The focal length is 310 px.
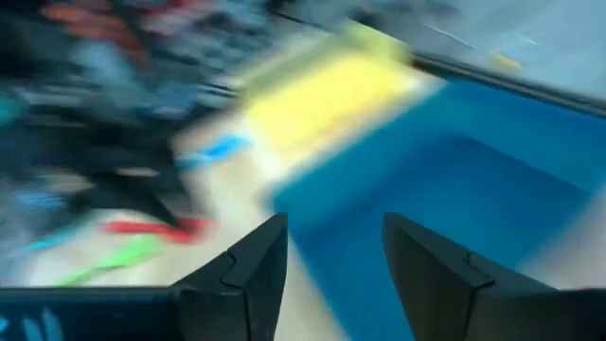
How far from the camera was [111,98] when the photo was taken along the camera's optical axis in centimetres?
23.8

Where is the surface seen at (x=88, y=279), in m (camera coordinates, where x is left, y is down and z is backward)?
(0.298, 0.146, -0.417)

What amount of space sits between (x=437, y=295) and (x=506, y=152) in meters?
0.32

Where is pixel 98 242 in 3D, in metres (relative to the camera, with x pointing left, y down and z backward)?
(0.324, 0.107, -0.474)

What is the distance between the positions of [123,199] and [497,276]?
0.26m

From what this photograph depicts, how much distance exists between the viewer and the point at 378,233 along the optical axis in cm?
31.3

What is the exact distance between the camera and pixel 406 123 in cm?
34.2

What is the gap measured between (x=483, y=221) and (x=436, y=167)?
3.33 inches

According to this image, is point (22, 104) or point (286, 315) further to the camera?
point (286, 315)

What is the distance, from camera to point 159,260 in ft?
1.31

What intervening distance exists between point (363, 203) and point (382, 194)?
23 mm

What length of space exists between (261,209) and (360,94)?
0.23 metres

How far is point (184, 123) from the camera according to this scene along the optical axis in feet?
2.16

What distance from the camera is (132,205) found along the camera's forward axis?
0.24 metres

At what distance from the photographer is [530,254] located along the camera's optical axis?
24.6 centimetres

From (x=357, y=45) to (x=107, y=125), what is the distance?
514 mm

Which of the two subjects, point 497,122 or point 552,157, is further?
point 497,122

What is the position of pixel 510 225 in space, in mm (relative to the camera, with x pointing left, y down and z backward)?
(-182, 47, -270)

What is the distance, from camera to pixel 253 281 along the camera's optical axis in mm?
63

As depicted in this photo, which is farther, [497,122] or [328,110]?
[328,110]

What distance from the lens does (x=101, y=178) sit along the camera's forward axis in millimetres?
235

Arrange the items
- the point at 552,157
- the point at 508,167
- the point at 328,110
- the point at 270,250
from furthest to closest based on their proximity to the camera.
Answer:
the point at 328,110 → the point at 508,167 → the point at 552,157 → the point at 270,250

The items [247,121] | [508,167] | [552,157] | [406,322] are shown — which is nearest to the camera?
[406,322]
